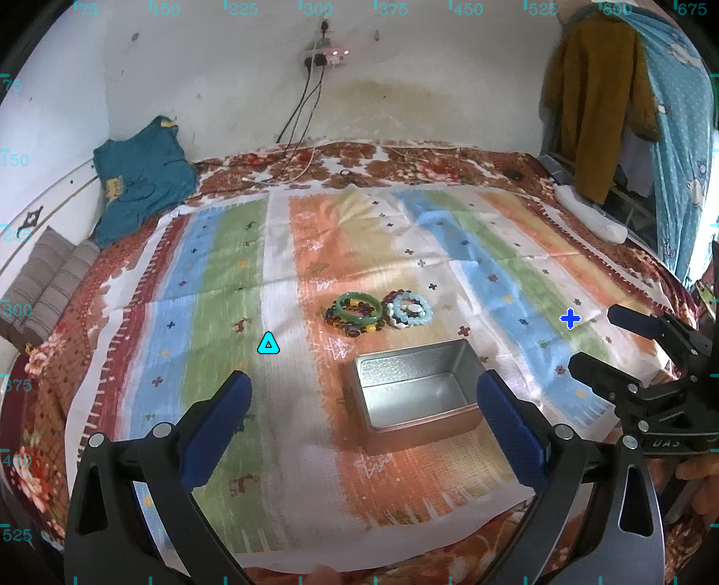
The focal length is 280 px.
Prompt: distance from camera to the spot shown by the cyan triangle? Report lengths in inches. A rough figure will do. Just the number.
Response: 15

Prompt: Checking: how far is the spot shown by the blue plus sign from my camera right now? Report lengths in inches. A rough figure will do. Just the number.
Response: 18

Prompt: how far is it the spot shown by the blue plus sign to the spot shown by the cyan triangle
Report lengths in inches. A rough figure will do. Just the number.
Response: 22

